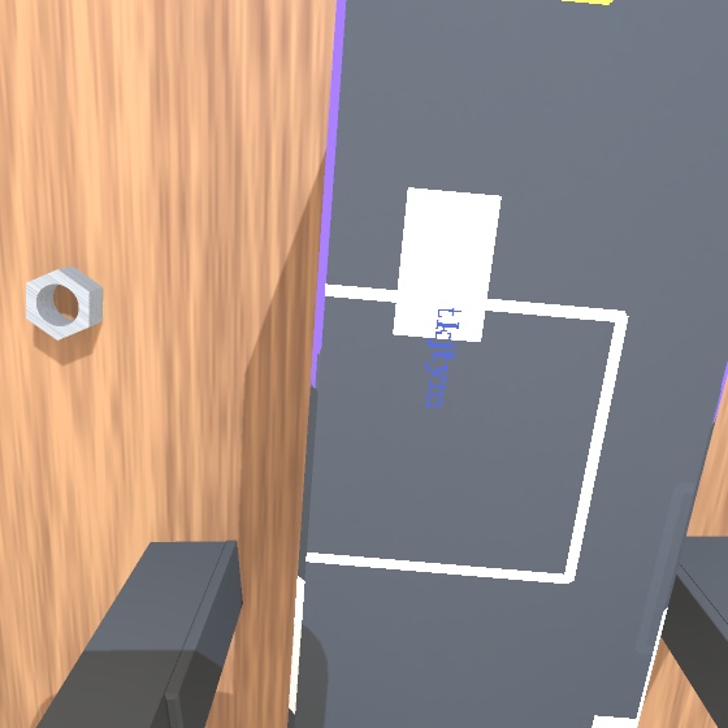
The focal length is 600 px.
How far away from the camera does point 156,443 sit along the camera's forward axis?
0.103m

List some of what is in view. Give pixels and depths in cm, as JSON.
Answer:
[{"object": "box", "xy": [510, 358], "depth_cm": 5.3}, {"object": "nut", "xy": [47, 308], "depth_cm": 9.5}]

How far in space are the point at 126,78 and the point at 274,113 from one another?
0.87 inches

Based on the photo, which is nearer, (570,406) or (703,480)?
(570,406)

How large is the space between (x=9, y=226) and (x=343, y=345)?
70mm

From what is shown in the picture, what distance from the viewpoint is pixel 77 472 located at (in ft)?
0.343

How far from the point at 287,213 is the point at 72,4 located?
1.64 inches

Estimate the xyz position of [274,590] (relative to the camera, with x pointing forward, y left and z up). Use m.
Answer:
(0.110, 0.016, -0.042)

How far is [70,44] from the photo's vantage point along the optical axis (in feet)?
0.285

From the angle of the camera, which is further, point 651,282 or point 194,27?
point 194,27

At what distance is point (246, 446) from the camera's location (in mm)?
103

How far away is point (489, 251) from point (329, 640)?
0.041m

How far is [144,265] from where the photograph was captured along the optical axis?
3.74 inches

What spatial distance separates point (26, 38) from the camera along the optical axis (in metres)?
0.087

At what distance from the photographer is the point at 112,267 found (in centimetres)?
9.5

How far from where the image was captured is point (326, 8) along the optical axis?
3.36 inches

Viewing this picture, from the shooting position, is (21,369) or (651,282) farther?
(21,369)

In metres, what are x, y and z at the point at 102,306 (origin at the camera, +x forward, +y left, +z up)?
(0.096, 0.042, 0.009)
